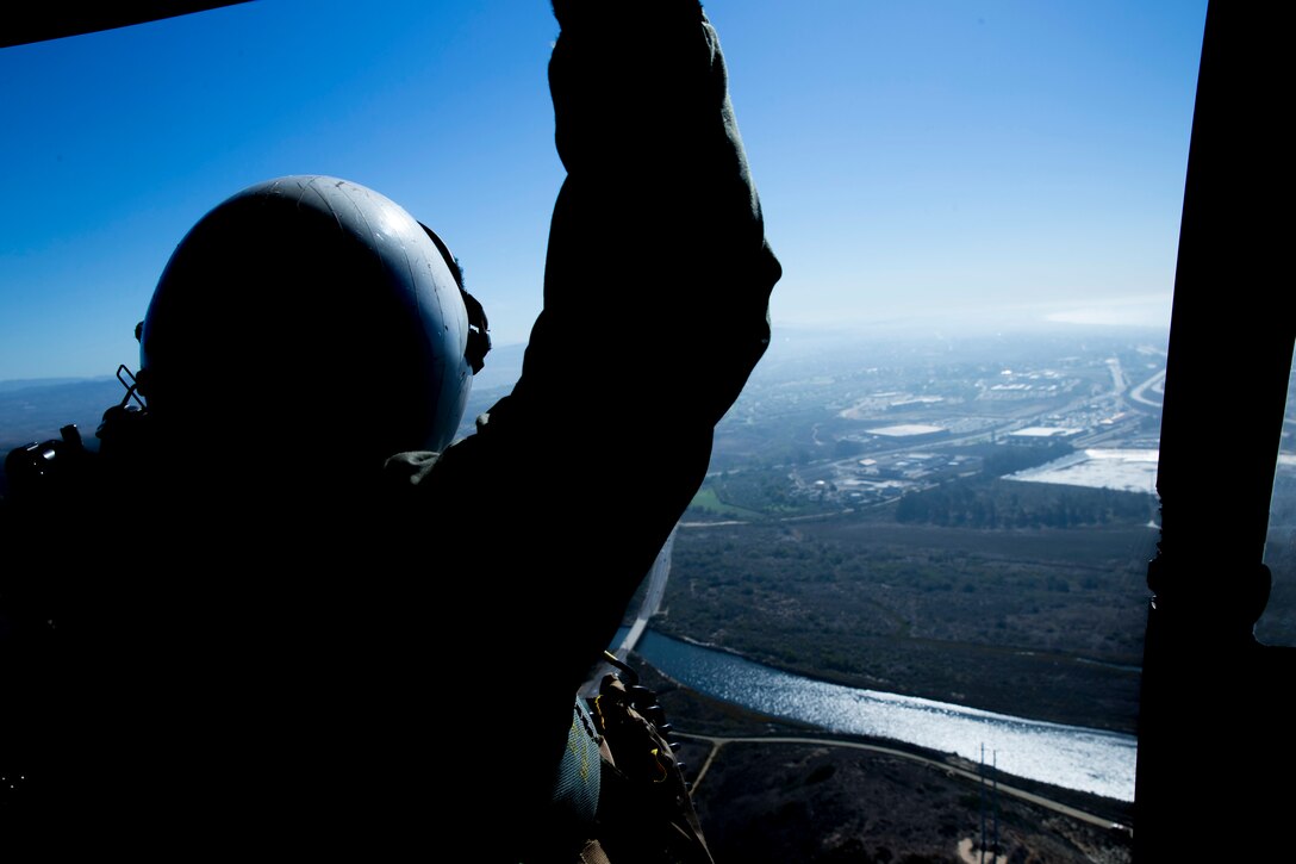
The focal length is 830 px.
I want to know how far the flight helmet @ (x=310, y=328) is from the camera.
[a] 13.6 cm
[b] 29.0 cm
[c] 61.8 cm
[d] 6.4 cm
[c] 61.8 cm
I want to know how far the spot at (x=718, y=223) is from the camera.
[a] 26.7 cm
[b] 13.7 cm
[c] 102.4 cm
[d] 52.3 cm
[d] 52.3 cm
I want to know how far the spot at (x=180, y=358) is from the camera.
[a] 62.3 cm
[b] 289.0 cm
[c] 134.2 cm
[a] 62.3 cm
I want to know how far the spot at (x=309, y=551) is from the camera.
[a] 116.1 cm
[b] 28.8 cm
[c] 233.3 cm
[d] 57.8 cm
[d] 57.8 cm
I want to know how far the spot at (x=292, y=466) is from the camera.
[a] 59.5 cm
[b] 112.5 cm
[a] 59.5 cm
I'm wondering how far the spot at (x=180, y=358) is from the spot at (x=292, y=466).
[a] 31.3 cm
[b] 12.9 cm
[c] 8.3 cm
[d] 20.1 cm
[b] 12.9 cm
